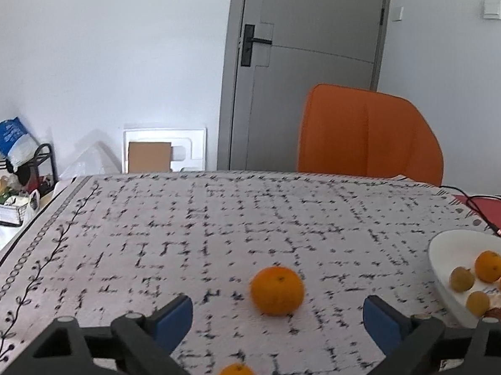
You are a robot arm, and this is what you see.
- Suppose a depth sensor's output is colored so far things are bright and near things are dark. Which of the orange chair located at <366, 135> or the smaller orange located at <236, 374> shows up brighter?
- The orange chair
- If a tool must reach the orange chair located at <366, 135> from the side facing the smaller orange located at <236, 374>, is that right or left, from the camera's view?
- Left
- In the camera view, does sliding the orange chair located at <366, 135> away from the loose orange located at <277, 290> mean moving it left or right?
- Right
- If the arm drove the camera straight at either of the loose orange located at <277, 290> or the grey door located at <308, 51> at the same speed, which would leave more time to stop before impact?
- The grey door
